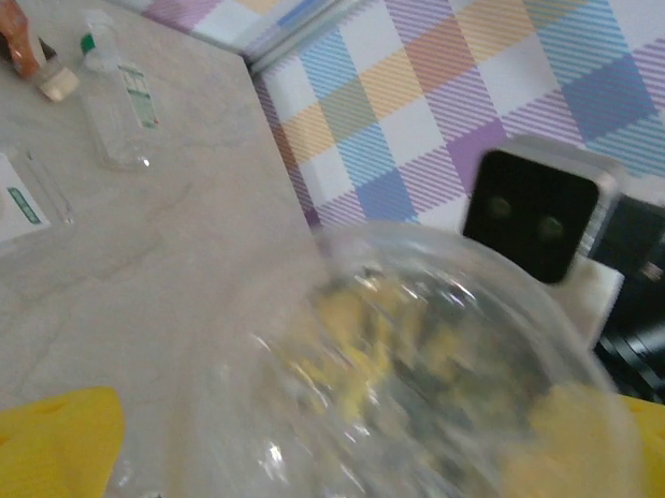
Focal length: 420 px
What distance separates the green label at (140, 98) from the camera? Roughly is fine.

The depth is 0.42 metres.

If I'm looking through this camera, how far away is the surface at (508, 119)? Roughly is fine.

Approximately 0.64 metres.

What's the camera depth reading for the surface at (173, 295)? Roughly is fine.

The depth is 0.44 metres.

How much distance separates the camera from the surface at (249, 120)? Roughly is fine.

The camera is 0.69 metres from the surface at (249, 120).

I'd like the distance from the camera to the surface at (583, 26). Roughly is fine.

I'd say 0.58 metres.

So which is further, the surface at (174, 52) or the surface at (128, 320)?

The surface at (174, 52) is the more distant one.

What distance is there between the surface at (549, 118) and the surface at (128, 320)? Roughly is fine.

I get 0.61 metres.

